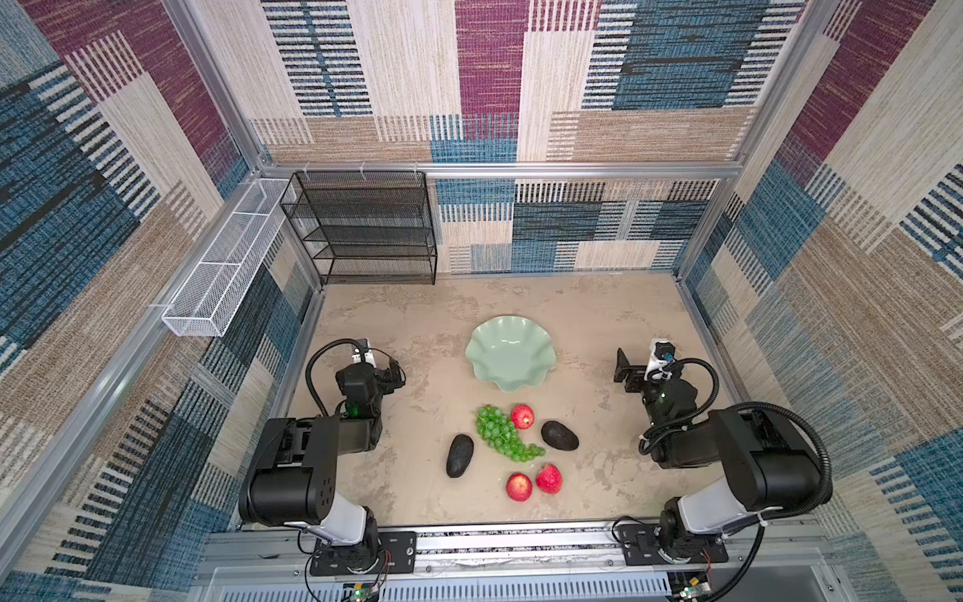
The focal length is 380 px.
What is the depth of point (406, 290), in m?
1.202
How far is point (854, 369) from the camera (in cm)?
68.5
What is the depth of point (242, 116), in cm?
85.8
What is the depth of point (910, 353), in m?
0.594
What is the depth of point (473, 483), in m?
0.840
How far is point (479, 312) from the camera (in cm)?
114.3
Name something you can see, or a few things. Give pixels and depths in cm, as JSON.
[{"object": "red apple near grapes", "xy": [522, 416], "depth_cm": 87.8}, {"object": "black wire shelf rack", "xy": [356, 228], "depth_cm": 112.2}]
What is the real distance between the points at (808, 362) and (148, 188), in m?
1.289
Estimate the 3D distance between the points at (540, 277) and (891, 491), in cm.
90.2
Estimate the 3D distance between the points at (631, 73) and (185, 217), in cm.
95.1
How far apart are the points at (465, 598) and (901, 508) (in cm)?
75.0
